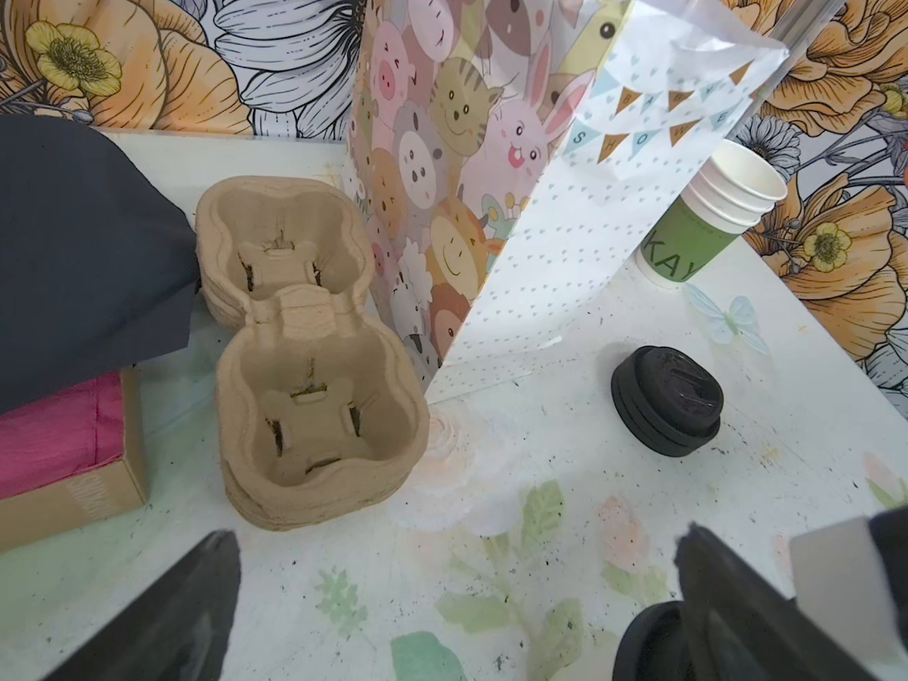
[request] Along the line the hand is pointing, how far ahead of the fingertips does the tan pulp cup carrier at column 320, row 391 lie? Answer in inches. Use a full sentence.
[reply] The forward distance from the fingertips along the tool axis to the tan pulp cup carrier at column 320, row 391 is 6.9 in.
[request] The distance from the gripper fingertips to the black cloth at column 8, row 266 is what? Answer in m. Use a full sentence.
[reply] The Euclidean distance from the gripper fingertips to the black cloth at column 8, row 266 is 0.307 m.
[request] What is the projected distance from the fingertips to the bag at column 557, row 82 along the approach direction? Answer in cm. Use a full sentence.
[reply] In the gripper's forward direction, the gap from the tips to the bag at column 557, row 82 measures 13.9 cm.
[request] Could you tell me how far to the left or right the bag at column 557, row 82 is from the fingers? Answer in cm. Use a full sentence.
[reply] The lateral shift required before the jaws line up with the bag at column 557, row 82 is 4.1 cm right.
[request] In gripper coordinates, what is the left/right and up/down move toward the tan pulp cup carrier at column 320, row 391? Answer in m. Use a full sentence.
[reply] To line the gripper up with the tan pulp cup carrier at column 320, row 391 in its own frame, it should move 0.086 m left and 0.094 m down.
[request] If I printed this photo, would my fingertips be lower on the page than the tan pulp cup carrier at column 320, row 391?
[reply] Yes.
